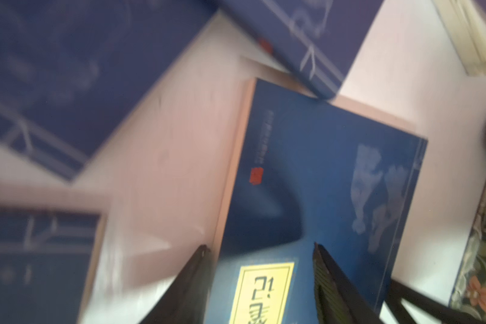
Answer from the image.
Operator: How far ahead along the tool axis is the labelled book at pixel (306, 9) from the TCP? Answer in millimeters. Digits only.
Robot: 29
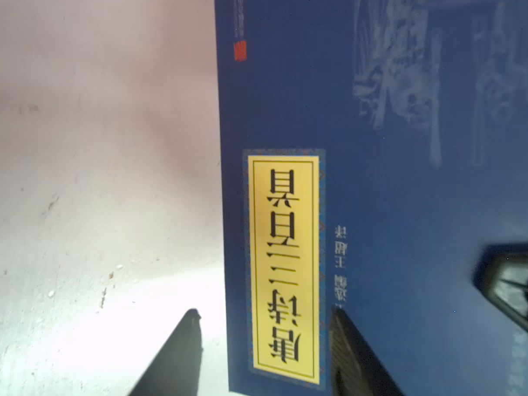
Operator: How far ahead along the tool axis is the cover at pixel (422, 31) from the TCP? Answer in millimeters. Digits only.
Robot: 45
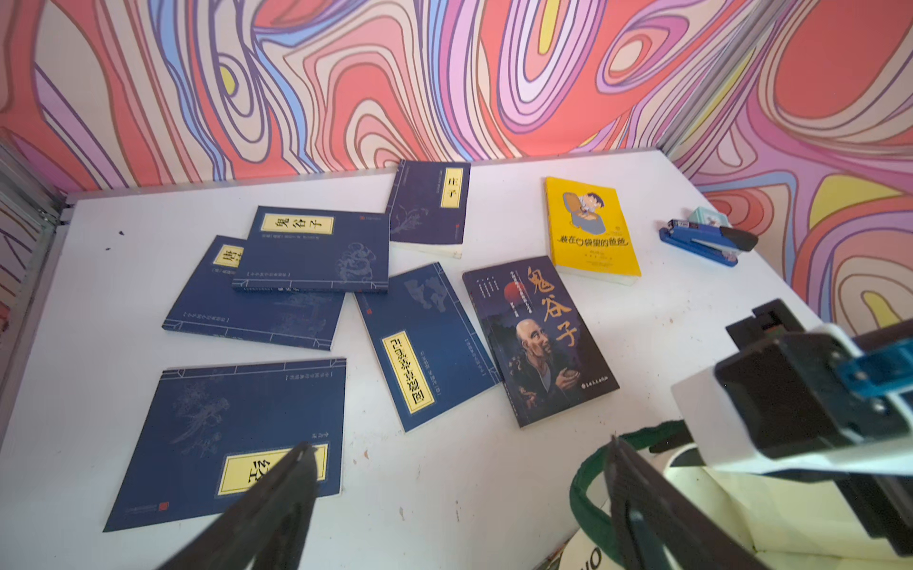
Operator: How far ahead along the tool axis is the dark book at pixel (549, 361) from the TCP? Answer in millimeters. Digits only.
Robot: 275
